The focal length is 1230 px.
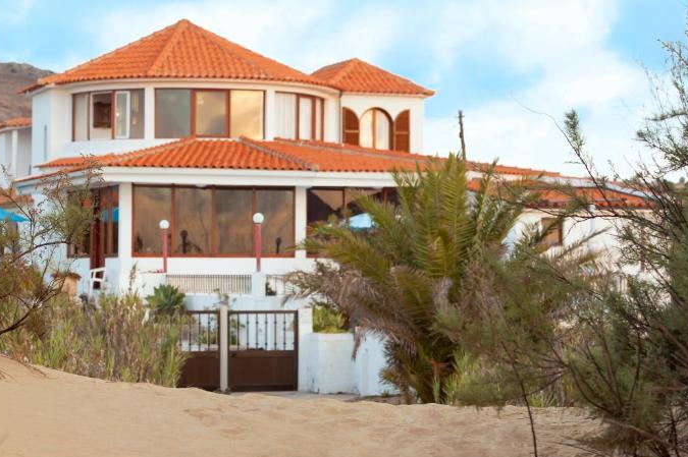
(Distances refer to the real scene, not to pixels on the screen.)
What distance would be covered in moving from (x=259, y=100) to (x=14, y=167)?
1263 cm

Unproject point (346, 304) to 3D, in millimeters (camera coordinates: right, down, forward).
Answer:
(26, 1033, 16647)

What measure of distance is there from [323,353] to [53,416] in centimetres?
1151

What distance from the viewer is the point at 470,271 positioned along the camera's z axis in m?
14.5

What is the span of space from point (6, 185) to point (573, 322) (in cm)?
3488

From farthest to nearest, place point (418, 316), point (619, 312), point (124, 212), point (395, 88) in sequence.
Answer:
point (395, 88), point (124, 212), point (418, 316), point (619, 312)

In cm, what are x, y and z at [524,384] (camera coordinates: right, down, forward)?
(111, 96, 766)

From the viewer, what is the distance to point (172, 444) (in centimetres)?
953

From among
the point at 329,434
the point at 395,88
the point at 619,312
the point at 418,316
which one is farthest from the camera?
the point at 395,88

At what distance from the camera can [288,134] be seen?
36.7 metres

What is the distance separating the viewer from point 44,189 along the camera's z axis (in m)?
11.6

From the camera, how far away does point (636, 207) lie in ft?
27.4

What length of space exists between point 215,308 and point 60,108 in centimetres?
1587

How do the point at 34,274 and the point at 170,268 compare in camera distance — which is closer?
the point at 34,274

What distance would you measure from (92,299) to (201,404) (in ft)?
32.2

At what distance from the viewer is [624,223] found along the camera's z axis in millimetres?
8162

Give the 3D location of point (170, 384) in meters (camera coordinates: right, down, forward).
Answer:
(-2.12, 1.91, 15.03)

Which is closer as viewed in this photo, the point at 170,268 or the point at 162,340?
the point at 162,340

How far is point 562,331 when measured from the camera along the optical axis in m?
8.60

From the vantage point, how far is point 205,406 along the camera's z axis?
1133 cm

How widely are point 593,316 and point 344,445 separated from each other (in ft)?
9.88

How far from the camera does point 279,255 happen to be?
105 ft
